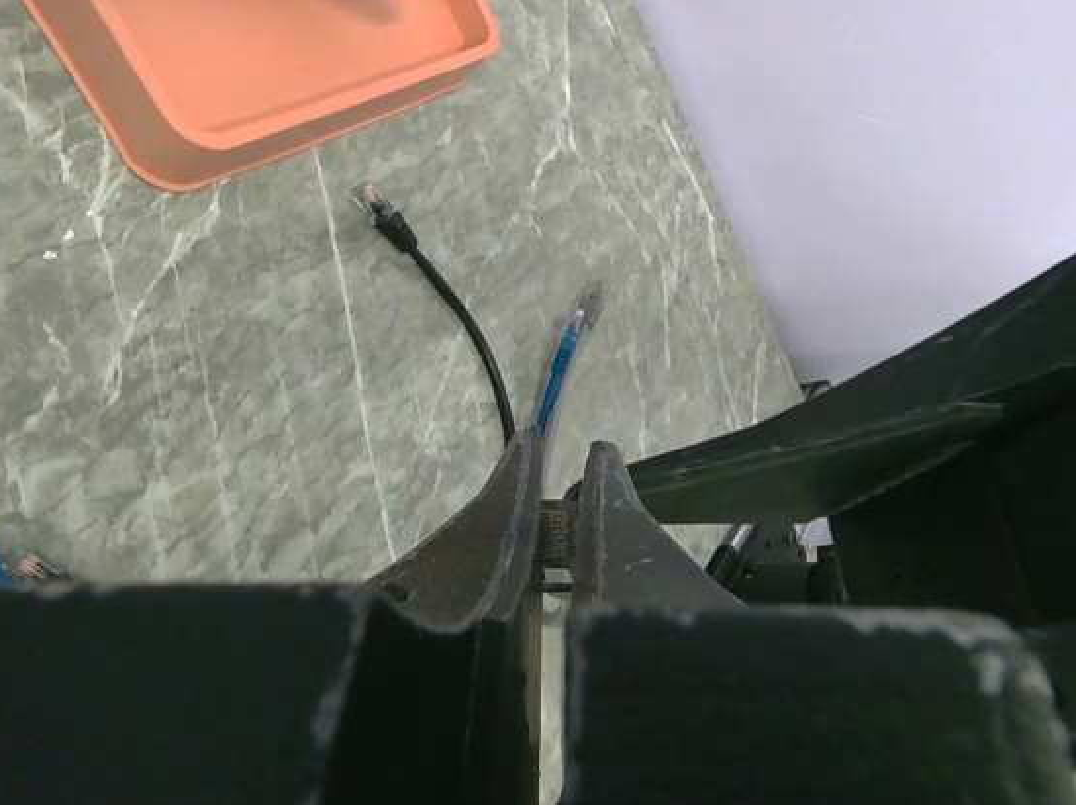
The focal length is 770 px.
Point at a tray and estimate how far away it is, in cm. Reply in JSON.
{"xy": [236, 65], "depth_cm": 35.2}
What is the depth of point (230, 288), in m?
0.34
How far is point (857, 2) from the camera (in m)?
0.63
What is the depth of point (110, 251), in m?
0.31
